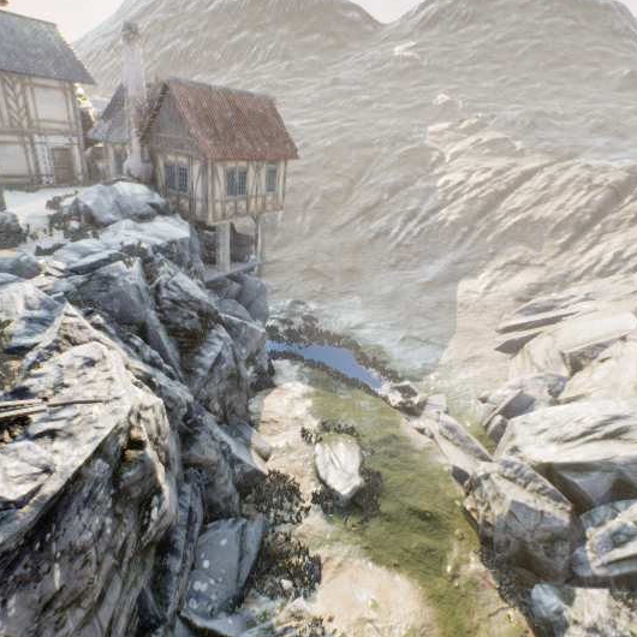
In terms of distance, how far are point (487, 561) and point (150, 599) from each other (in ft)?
38.4

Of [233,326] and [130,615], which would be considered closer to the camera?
[130,615]

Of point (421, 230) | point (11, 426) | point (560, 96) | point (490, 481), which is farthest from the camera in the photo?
point (560, 96)

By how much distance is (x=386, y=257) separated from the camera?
39130mm

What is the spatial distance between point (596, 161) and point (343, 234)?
98.2 ft

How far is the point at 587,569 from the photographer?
509 inches

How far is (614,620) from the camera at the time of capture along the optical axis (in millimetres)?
10920

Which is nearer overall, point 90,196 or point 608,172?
point 90,196

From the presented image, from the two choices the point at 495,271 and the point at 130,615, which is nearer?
the point at 130,615

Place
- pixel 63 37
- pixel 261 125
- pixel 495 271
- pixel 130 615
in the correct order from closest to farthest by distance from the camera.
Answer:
pixel 130 615 → pixel 261 125 → pixel 63 37 → pixel 495 271

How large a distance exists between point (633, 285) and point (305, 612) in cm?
3021

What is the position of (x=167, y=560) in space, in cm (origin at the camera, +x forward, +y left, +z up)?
(827, 332, -529)

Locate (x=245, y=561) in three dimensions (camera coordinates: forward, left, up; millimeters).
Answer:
(11130, 2148, -7100)

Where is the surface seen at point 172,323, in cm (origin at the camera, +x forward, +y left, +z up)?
(1307, 506, -18)

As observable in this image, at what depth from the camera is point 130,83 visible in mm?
17845

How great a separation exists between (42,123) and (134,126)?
25.0ft

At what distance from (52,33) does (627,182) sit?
5130cm

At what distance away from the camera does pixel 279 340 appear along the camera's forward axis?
94.4 feet

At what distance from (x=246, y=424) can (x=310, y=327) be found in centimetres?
1550

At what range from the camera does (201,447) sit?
10.4 metres

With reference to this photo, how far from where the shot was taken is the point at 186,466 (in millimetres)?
10353

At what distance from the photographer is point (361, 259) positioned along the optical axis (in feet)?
129

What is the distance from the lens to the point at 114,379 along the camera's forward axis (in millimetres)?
6651
